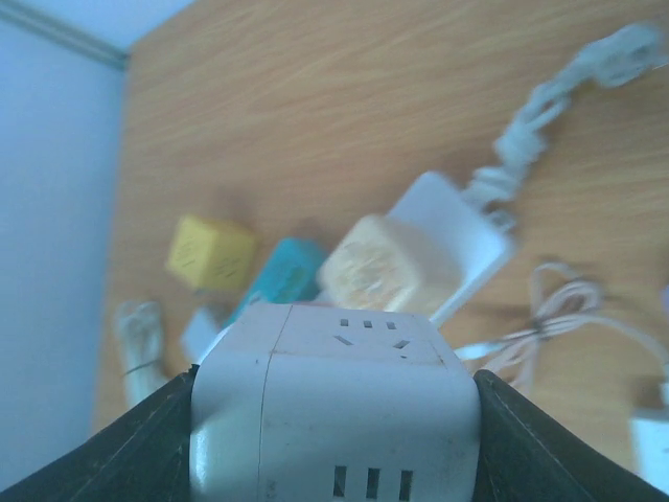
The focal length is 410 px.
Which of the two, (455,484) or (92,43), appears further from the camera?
(92,43)

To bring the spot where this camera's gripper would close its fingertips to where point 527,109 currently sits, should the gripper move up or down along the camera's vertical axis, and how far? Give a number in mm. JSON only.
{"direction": "up", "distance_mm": 120}

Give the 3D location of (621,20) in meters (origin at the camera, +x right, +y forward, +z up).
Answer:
(0.175, 0.245, 0.137)

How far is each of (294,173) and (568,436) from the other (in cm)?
36.3

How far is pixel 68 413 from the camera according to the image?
639 millimetres

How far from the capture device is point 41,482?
5.1cm

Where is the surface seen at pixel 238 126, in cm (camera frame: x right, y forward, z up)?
(-10.5, 46.7, 13.9)

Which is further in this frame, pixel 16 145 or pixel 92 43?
pixel 92 43

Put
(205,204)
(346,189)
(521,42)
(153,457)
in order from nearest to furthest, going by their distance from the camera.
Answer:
(153,457)
(521,42)
(346,189)
(205,204)

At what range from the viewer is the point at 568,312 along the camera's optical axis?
237 mm

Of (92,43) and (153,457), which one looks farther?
(92,43)

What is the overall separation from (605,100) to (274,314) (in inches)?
9.85

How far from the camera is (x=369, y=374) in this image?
82mm

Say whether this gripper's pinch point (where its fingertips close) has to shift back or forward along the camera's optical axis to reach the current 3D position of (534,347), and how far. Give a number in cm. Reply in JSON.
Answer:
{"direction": "forward", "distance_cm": 14.6}

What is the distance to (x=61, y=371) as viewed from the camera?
0.632 metres

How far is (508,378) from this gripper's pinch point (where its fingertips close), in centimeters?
21.0

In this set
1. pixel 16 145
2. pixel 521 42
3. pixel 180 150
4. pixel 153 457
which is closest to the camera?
pixel 153 457

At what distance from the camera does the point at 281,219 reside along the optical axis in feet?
1.337

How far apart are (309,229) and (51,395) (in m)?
0.532

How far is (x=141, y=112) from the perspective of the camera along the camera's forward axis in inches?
24.47

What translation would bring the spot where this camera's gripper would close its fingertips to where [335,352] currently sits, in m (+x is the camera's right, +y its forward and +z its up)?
(0.000, -0.008, 0.011)

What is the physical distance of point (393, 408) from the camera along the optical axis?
7.8cm

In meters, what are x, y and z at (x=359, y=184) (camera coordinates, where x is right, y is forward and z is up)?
(0.024, 0.354, 0.054)

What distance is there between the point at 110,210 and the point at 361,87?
52.6 cm

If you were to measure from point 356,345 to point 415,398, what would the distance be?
1.9 cm

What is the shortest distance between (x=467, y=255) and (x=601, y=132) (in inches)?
4.27

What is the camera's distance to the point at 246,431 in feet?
0.255
